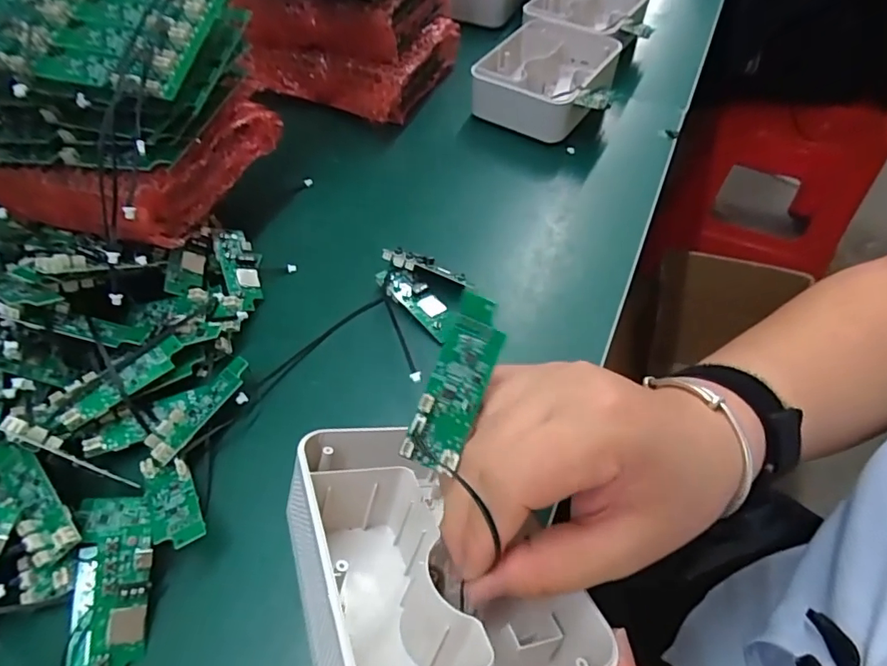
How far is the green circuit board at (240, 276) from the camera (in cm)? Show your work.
Opposite edges: (220, 229), (249, 312)
Actual span ≈ 6.2 cm
Span in pixels = √((249 − 220)² + (312 − 229)²) = 88 px
Focal length ≈ 520 px
Depth = focal length × actual span ÷ span in pixels = 520 × 6.2 ÷ 88 = 36.6 cm
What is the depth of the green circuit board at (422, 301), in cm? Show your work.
Opposite edges: (382, 249), (466, 288)
Actual span ≈ 6.4 cm
Span in pixels = √((466 − 382)² + (288 − 249)²) = 93 px
Depth = focal length × actual span ÷ span in pixels = 520 × 6.4 ÷ 93 = 35.8 cm
